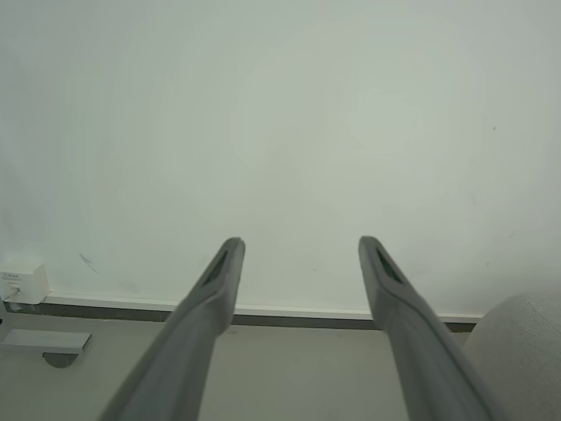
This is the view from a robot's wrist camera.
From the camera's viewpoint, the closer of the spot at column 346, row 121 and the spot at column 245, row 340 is the spot at column 346, row 121.
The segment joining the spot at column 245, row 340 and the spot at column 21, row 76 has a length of 729 mm.
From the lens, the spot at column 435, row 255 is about 719 mm away.
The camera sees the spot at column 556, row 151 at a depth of 616 mm.
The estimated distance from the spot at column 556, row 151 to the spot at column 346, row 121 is 512 mm.
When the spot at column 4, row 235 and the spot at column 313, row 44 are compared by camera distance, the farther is the spot at column 4, row 235.
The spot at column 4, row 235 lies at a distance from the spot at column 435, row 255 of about 1033 mm.
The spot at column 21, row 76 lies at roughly 523 mm from the camera.
